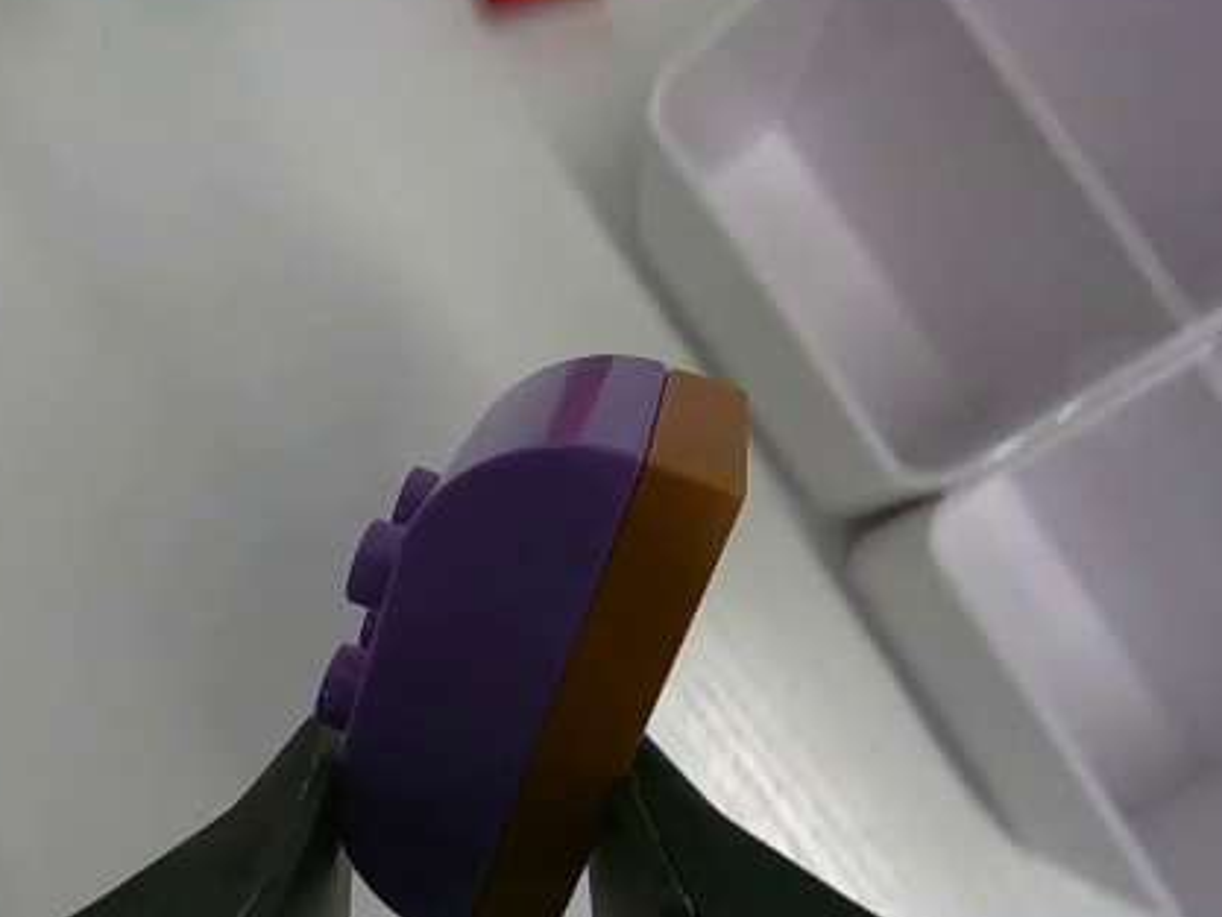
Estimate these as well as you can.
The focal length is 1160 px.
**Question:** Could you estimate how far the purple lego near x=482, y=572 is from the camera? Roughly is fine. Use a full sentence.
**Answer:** The purple lego near x=482, y=572 sits 11 centimetres from the camera.

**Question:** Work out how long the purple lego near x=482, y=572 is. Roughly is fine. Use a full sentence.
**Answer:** Judging from the image, the purple lego near x=482, y=572 is about 6 centimetres long.

